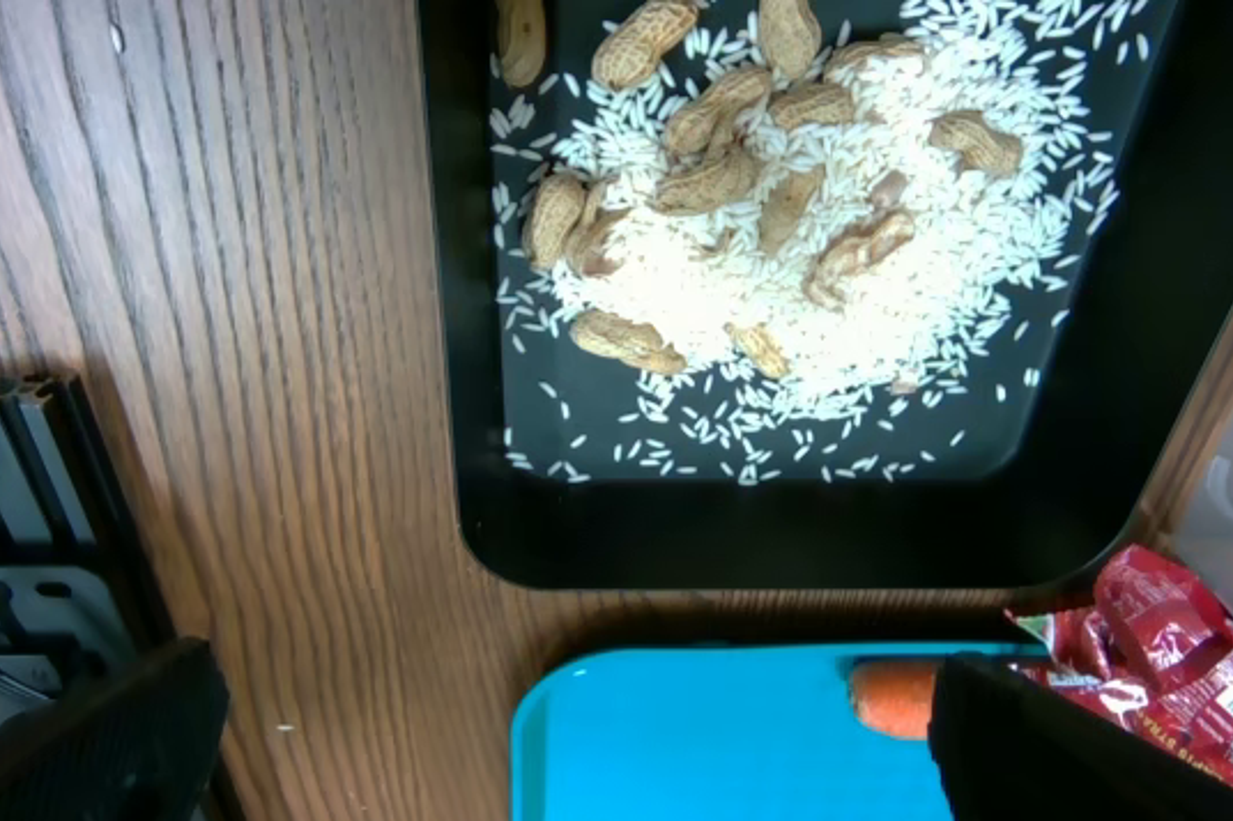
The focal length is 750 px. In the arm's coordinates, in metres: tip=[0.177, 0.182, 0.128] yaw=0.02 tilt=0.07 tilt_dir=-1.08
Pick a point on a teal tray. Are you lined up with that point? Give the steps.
Teal tray: pixel (665, 737)
Spot straight below the gripper: (563, 301)
Gap right in the image ~ 0.042 m
Gap up in the image ~ -0.194 m
Image right, in the arm's axes = (cos(yaw), sin(yaw)) = (cos(0.02), sin(0.02)) = (1.000, 0.020)
Image up, in the arm's axes = (-sin(yaw), cos(yaw)) = (-0.020, 1.000)
Move = gap right * image right + gap up * image up = 0.042 * (1.000, 0.020) + (-0.194) * (-0.020, 1.000) = (0.046, -0.193) m
New position = tip + move = (0.177, 0.182) + (0.046, -0.193) = (0.223, -0.011) m
Distance to move = sqrt(0.046**2 + (-0.193)**2) = 0.198 m
Lined up (within 0.02 m)? 0.198 >= 0.02, so no
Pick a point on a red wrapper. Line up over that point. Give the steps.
Red wrapper: pixel (1162, 665)
Spot straight below the gripper: (563, 301)
Gap right in the image ~ 0.187 m
Gap up in the image ~ -0.105 m
Image right, in the arm's axes = (cos(yaw), sin(yaw)) = (cos(0.02), sin(0.02)) = (1.000, 0.020)
Image up, in the arm's axes = (-sin(yaw), cos(yaw)) = (-0.020, 1.000)
Move = gap right * image right + gap up * image up = 0.187 * (1.000, 0.020) + (-0.105) * (-0.020, 1.000) = (0.189, -0.101) m
New position = tip + move = (0.177, 0.182) + (0.189, -0.101) = (0.366, 0.081) m
Distance to move = sqrt(0.189**2 + (-0.101)**2) = 0.214 m
Lined up already (within 0.02 m)? 0.214 >= 0.02, so no
